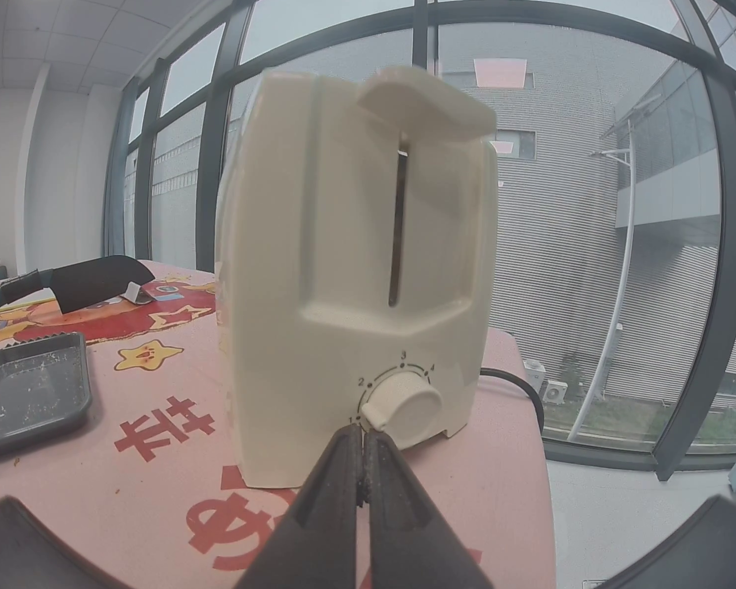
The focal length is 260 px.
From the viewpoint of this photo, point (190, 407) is 14 centimetres away.
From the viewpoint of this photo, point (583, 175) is 73 centimetres away.
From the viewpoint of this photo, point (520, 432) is 14 centimetres away.
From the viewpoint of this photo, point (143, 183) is 206 centimetres away.
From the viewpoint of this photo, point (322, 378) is 9 centimetres away.
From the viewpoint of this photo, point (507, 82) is 78 centimetres away.
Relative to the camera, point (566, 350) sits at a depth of 86 centimetres.
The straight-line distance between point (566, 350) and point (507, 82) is 111 centimetres.
